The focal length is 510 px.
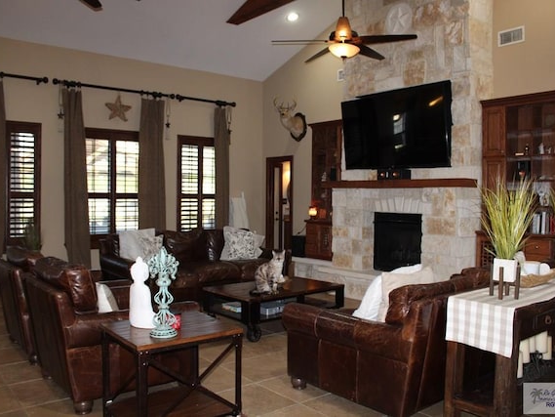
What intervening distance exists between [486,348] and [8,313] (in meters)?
4.38

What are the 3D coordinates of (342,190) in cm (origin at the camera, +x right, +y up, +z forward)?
(103, 28, 800)

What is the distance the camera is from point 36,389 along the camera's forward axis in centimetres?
392

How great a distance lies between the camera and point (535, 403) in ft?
10.4

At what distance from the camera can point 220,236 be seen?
7765 millimetres

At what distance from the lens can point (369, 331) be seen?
11.0 ft

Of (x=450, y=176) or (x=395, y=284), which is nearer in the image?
(x=395, y=284)

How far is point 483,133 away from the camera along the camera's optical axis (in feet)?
21.2

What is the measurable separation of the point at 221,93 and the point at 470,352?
768 cm

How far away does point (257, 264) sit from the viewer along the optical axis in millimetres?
7176

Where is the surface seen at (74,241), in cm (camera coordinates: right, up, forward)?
(-320, -52, 810)

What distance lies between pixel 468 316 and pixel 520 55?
15.4 feet

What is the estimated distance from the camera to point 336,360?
3620 mm

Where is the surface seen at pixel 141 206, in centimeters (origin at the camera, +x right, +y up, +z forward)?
(-235, 3, 887)

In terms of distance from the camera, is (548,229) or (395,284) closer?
(395,284)

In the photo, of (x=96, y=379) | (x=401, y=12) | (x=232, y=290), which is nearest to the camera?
(x=96, y=379)

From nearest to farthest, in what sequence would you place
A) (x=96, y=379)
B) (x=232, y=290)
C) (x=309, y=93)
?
1. (x=96, y=379)
2. (x=232, y=290)
3. (x=309, y=93)

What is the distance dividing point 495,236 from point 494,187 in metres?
3.36

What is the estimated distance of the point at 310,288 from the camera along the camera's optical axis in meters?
5.70

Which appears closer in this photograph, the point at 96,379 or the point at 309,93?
the point at 96,379

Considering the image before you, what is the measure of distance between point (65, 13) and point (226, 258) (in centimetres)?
428

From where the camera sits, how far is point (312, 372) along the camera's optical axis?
3.82 m

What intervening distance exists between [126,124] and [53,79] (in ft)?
4.36
